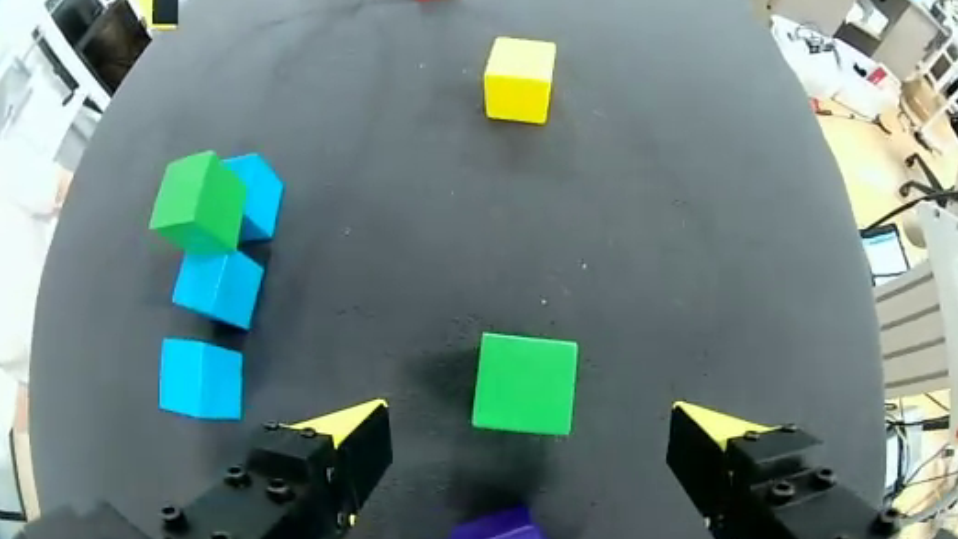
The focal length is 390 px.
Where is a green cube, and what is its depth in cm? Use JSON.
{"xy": [523, 395], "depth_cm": 11.4}
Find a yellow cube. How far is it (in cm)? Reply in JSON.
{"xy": [520, 66], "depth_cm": 15.9}
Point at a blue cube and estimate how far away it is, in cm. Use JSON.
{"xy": [219, 286], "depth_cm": 11.9}
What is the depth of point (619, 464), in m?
0.133
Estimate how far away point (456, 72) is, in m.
0.197
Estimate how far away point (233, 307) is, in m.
0.129
